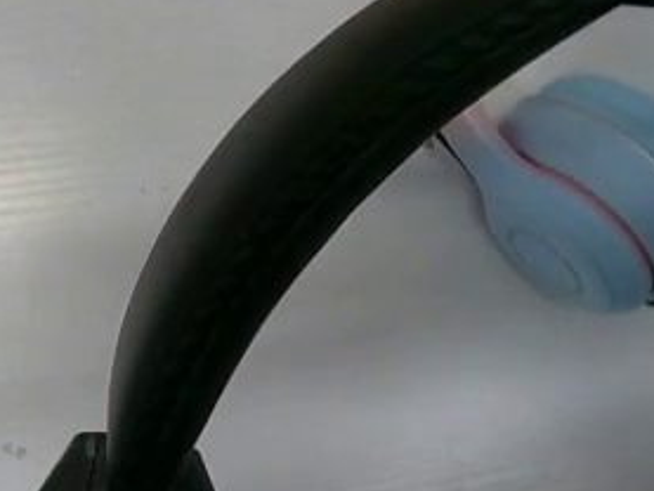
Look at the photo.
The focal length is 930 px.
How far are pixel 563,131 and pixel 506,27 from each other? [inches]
Around 9.0in

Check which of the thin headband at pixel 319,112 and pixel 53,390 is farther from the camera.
Pixel 53,390

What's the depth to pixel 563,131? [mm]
Around 325mm

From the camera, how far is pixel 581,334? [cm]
Around 39.3cm

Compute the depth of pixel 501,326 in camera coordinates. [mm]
Around 383mm

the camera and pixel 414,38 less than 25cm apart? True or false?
True

